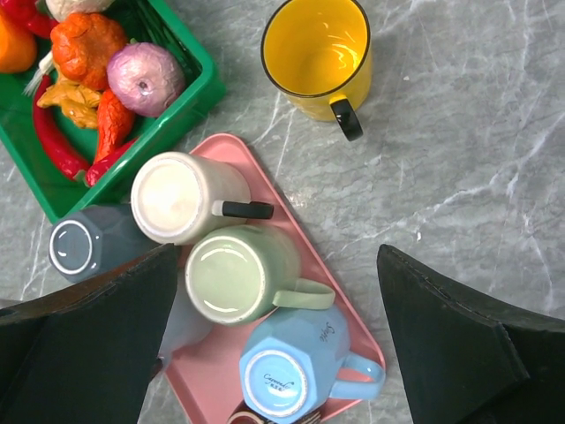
Question: Along the direction of approach, how far does the yellow mug @ <316, 56> lie ahead of the tips?
Answer: Looks like 26 cm.

Question: does the tool need to go right to center on the light blue ceramic mug @ <297, 351>
Write 1 for yes and 0 for no.
Answer: 1

Question: From where this photo was taken, how far away is the pink plastic tray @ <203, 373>?
Answer: Looks like 38 cm.

Question: distance from camera to the teal mug @ <242, 269>?
Answer: It's 28 cm away.

Question: right of the claw: the teal mug @ <242, 269>? Write 1 for yes and 0 for no.
Answer: 0

Question: Left or right: which way must the jaws travel to line up with the yellow mug @ <316, 56>?
Answer: Should be right.

